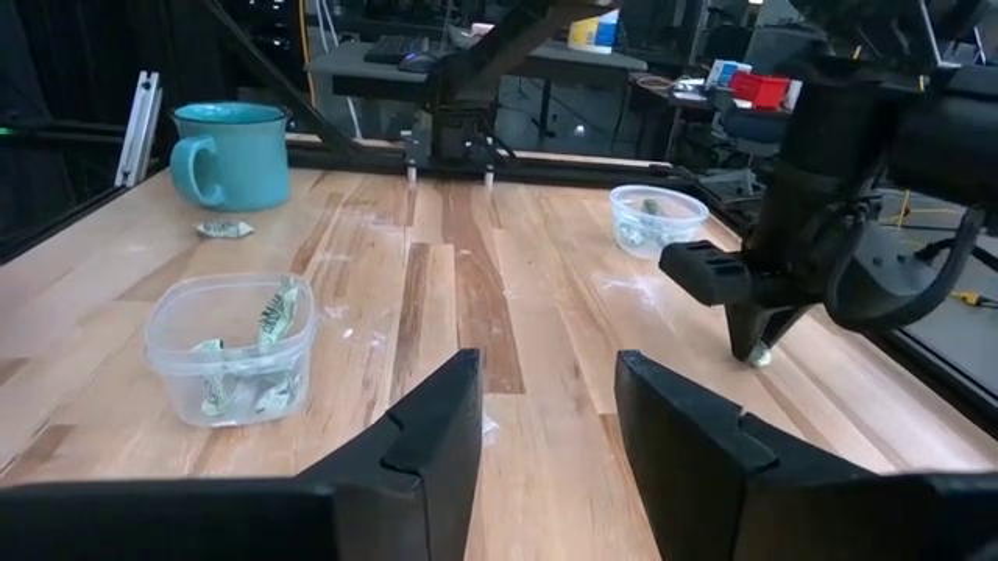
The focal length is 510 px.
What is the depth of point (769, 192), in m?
0.328
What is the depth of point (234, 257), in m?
0.453
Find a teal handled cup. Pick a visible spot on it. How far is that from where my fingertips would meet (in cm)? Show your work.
Where the fingertips would meet: pixel (556, 368), depth ≈ 10.9 cm
Teal handled cup: pixel (230, 173), depth ≈ 51.5 cm
Forward = object depth − fingertip depth = 51.5 − 10.9 = 40.6 cm
Right of the fingertips ≈ -29.5 cm
Down from the fingertips ≈ -13.1 cm
Total distance = √(forward² + right² + down²) = √(40.6² + (-29.5)² + (-13.1)²) = 51.9 cm
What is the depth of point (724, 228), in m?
0.663
